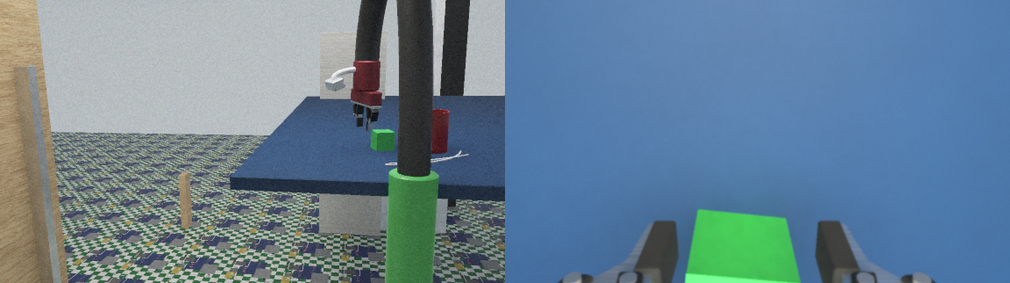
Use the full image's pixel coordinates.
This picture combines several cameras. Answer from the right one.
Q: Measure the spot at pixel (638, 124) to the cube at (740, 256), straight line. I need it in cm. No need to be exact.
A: 8
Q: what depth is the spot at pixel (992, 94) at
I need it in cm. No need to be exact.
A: 17
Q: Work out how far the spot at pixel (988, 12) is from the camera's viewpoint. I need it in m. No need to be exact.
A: 0.16
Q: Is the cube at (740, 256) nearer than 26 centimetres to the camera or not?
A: yes
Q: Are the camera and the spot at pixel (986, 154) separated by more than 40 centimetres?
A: no
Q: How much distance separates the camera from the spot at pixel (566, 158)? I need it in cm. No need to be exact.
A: 17
